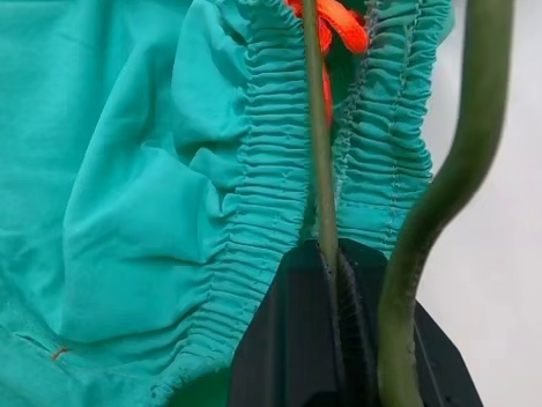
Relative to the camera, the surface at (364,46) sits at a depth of 10 cm.
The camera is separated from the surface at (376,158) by 10 cm.
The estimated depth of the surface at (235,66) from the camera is 11 cm.
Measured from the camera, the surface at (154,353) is 11 cm away.
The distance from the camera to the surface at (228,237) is 11 cm.
